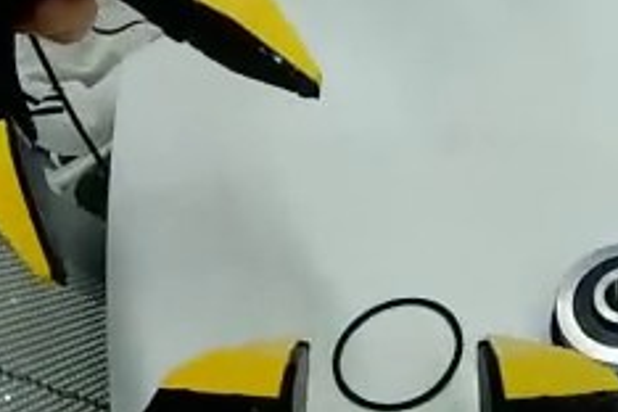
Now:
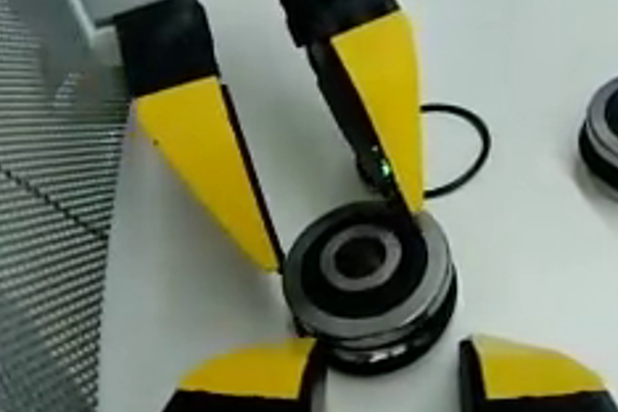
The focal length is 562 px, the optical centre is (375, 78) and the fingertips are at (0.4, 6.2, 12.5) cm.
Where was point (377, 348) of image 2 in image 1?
out of view
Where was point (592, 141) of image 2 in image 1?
[564, 333]
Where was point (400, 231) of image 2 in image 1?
out of view
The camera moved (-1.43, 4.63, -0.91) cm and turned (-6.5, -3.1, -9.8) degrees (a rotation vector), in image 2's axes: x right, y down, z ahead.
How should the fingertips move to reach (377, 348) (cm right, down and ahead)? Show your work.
In image 1: out of view, so can't triangulate
Depth ≈ 11.7 cm
Right of the camera ≈ 0.0 cm
Down from the camera ≈ 6.1 cm
From the fingertips = (right, down, depth) - fingertips = (0.0, 6.1, 11.7) - (0.4, 6.2, 12.5) = (-0.4, -0.1, -0.8) cm
Would closing now pinch that exact spot? yes
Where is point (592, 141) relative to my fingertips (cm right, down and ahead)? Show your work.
In image 1: (564, 333)
Lens distortion: too large to triangulate
Depth ≈ 14.9 cm
Right of the camera ≈ 6.1 cm
Down from the camera ≈ 1.8 cm
From the fingertips = (right, down, depth) - fingertips = (6.1, 1.8, 14.9) - (0.4, 6.2, 12.5) = (5.7, -4.4, 2.4) cm
Would closing now pinch that exact spot? no
